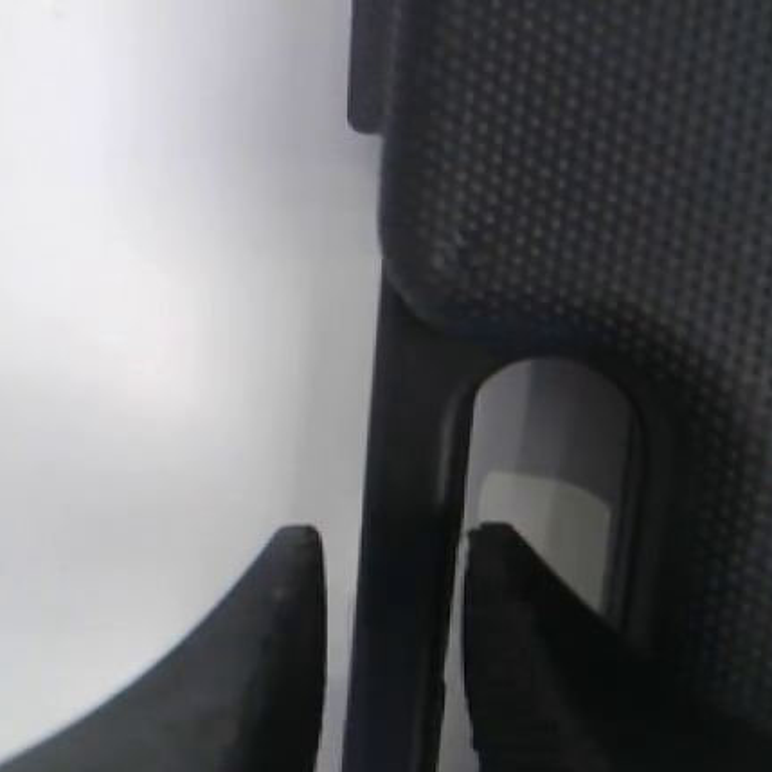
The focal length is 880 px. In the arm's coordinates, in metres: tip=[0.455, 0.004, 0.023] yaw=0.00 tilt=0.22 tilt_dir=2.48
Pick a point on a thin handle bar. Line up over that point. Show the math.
Thin handle bar: pixel (405, 414)
Spot straight below the gripper: (403, 607)
Error right in the image ~ 0.000 m
Error up in the image ~ 0.028 m
Image right, in the arm's axes = (cos(yaw), sin(yaw)) = (cos(0.00), sin(0.00)) = (1.000, 0.000)
Image up, in the arm's axes = (-sin(yaw), cos(yaw)) = (0.000, 1.000)
Move = error right * image right + error up * image up = 0.000 * (1.000, 0.000) + 0.028 * (0.000, 1.000) = (0.000, 0.028) m
New position = tip + move = (0.455, 0.004) + (0.000, 0.028) = (0.455, 0.032) m
Length of the move = sqrt(0.000**2 + 0.028**2) = 0.028 m
Already lined up (within 0.02 m)? 0.028 >= 0.02, so no
